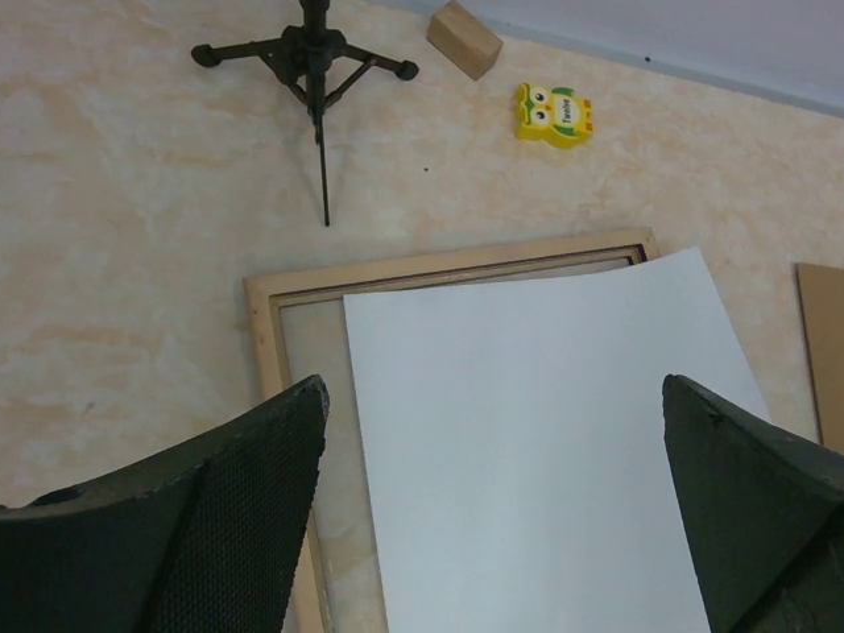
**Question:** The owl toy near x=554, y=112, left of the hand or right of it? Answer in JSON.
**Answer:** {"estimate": "right"}

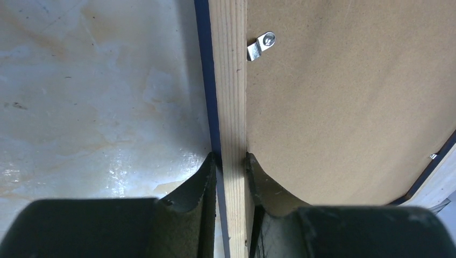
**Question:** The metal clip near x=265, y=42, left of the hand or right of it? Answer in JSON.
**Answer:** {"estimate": "right"}

